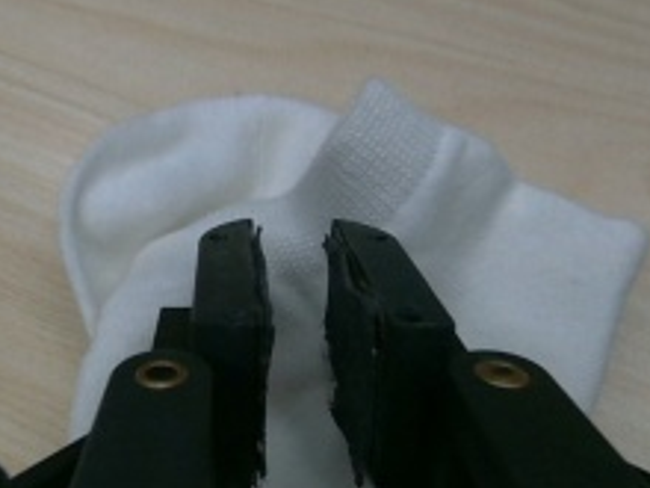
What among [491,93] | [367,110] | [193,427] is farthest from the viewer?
[491,93]

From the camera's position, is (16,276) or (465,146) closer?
(465,146)

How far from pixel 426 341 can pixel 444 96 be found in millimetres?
93

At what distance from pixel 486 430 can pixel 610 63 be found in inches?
4.95

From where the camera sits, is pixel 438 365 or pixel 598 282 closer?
pixel 438 365

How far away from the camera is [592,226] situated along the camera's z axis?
0.114m

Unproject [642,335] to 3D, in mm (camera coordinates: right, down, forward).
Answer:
(60, 18, 133)

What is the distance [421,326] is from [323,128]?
0.052 m

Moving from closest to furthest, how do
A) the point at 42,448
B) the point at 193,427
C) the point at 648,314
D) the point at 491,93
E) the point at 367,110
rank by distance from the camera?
the point at 193,427 → the point at 367,110 → the point at 42,448 → the point at 648,314 → the point at 491,93

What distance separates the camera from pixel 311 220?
100mm

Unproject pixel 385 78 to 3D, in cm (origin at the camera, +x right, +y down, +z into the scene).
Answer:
(1.4, -3.9, 15.5)

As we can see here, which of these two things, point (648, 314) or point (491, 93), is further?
point (491, 93)

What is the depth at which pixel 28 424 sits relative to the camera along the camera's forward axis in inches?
4.53

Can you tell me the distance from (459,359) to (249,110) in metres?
0.062

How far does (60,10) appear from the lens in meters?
0.158

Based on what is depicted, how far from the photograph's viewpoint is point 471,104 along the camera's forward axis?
0.154 metres

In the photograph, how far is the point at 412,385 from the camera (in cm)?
7.6

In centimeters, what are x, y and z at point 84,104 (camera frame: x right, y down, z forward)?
(-5.7, -3.3, 14.6)

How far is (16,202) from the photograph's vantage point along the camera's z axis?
0.440 feet

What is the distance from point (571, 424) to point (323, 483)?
0.037m

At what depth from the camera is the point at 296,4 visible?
0.164 meters

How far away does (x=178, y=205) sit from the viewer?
0.355 feet

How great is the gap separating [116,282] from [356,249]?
0.141 feet
